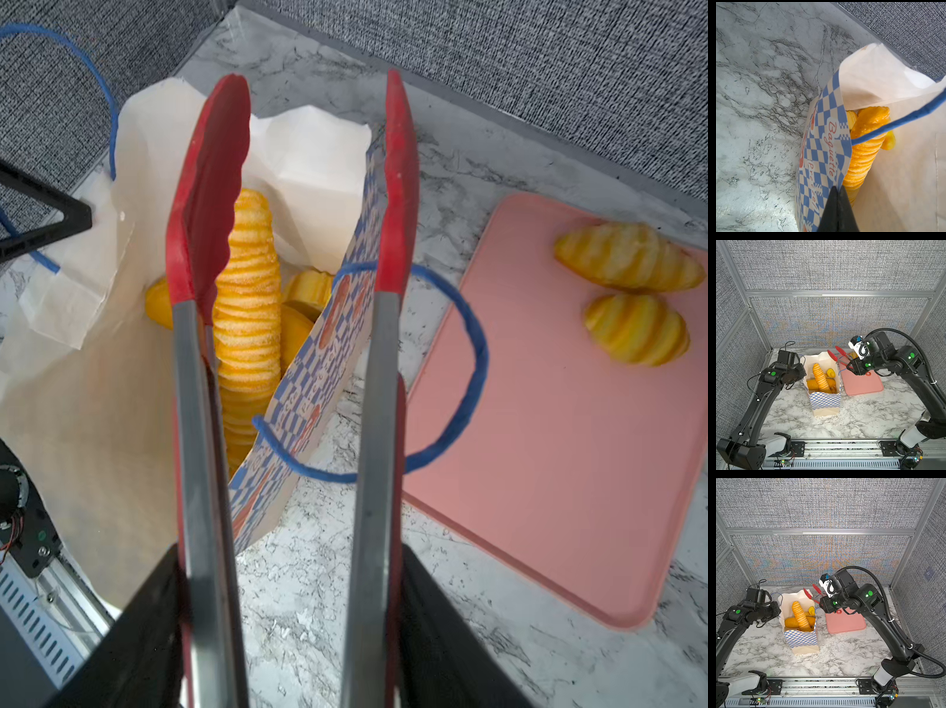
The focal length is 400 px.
Out of the long ridged baguette at (248, 307) and the pink tray at (569, 459), which one is the farther away?
The pink tray.
depth of the surface at (405, 647)
(Unit: cm)
8.1 centimeters.
What is the Euclidean distance between the long ridged baguette at (248, 307) and the surface at (545, 102) (cm)?
49.8 centimeters.
depth from camera for the surface at (683, 496)
(Unit: cm)
44.2 centimeters.
Estimate the camera's range to the surface at (543, 100). (Unit: cm)
55.3 centimeters.
What's nearer the camera in this picture, the surface at (545, 102) or the surface at (228, 643)?
The surface at (228, 643).
I'd like the distance from the camera to the surface at (581, 549). (Unit: cm)
43.4 centimeters.
